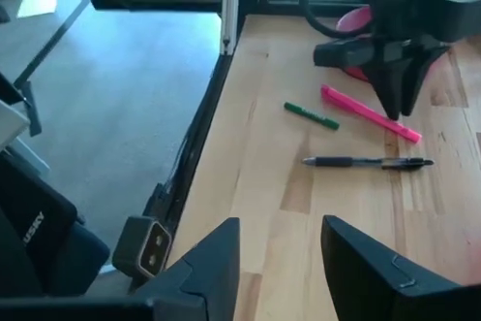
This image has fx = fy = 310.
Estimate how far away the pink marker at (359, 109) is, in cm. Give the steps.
Physical size ≈ 13.0 cm
Endpoints: (321, 90), (419, 139)
Size in pixels = √((419 - 321)² + (139 - 90)²) = 110 px
Distance from the camera = focal length × physical size / size in pixels = 310 × 13.0 / 110 = 36.6 cm
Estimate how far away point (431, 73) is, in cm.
41.7
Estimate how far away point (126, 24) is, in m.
1.869
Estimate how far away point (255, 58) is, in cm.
45.5
